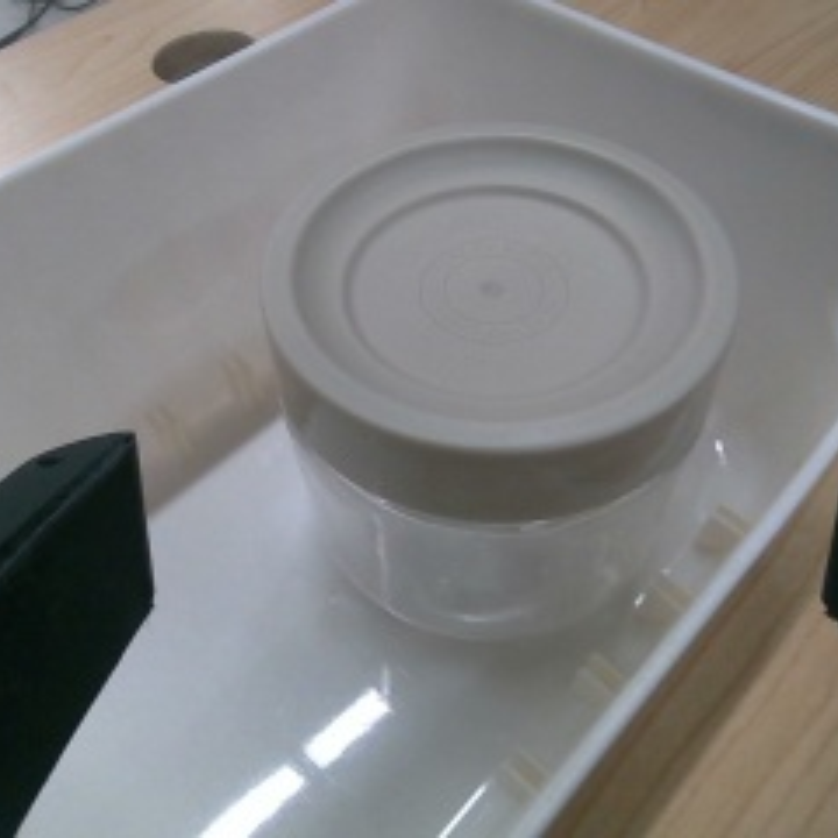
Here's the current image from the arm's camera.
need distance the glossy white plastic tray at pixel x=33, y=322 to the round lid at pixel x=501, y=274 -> About 10.2cm
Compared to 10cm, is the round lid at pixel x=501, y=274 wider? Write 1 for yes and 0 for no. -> 0
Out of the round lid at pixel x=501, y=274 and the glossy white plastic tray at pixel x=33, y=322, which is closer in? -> The round lid
